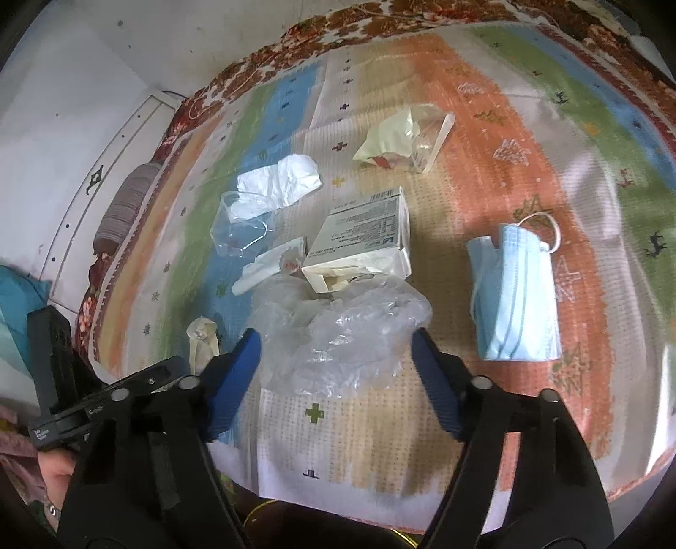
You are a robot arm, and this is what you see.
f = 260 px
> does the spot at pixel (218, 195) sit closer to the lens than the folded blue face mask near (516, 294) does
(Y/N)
N.
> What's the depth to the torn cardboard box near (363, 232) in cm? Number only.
18.2
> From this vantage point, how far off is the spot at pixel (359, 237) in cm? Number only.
17.8
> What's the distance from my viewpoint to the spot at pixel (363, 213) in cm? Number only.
21.1
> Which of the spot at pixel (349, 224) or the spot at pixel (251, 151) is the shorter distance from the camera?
spot at pixel (349, 224)
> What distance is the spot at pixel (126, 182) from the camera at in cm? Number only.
73.9
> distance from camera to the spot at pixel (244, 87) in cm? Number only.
71.2
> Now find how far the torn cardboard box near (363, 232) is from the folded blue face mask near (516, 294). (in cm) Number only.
11.0
